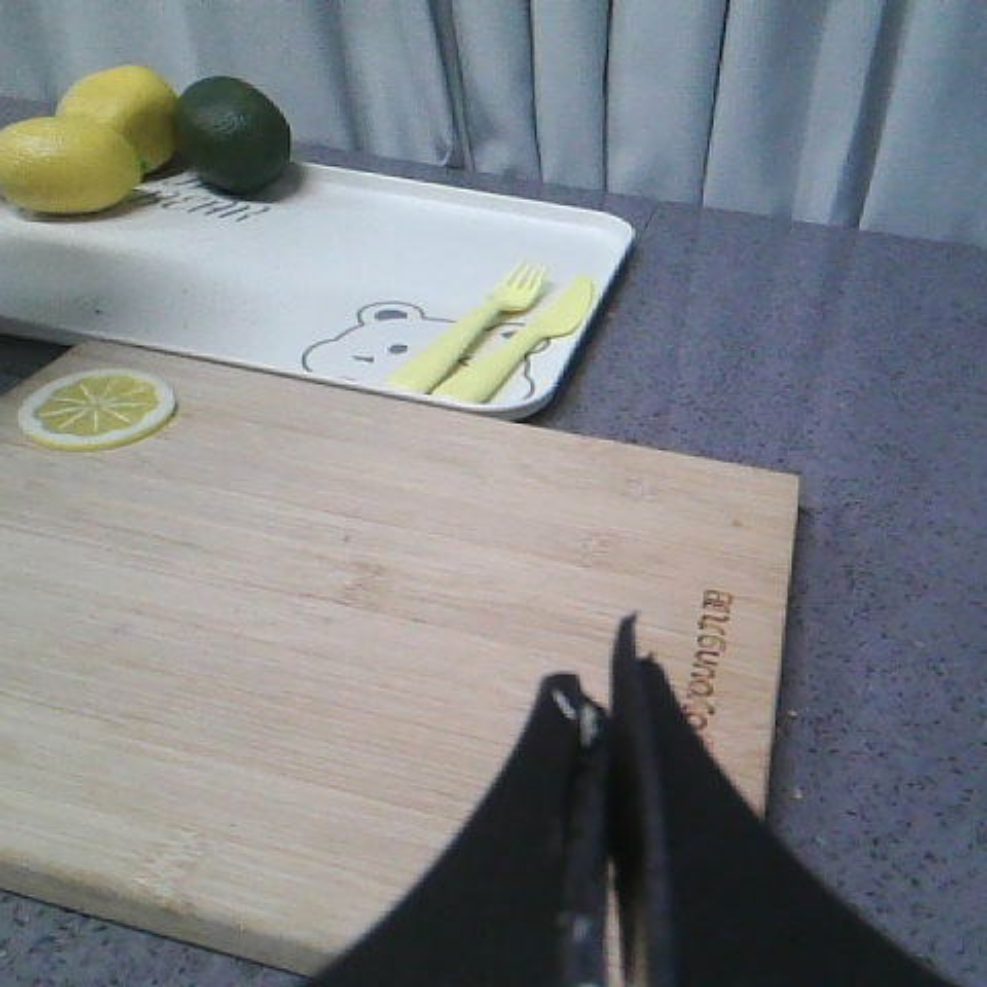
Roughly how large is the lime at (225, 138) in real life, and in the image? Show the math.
True size: about 6.5 cm
Endpoints: (195, 169), (267, 97)
Size in pixels = sqrt((267 - 195)^2 + (169 - 97)^2) = 102 px
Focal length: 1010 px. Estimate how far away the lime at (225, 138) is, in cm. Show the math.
Depth = focal length * true size / size in pixels = 1010 * 6.5 / 102 = 64.4 cm
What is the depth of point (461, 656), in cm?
32.1
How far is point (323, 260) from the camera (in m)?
0.593
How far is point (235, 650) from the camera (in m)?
0.316
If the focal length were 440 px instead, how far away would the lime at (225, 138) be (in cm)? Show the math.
Depth = focal length * true size / size in pixels = 440 * 6.5 / 102 = 28.0 cm
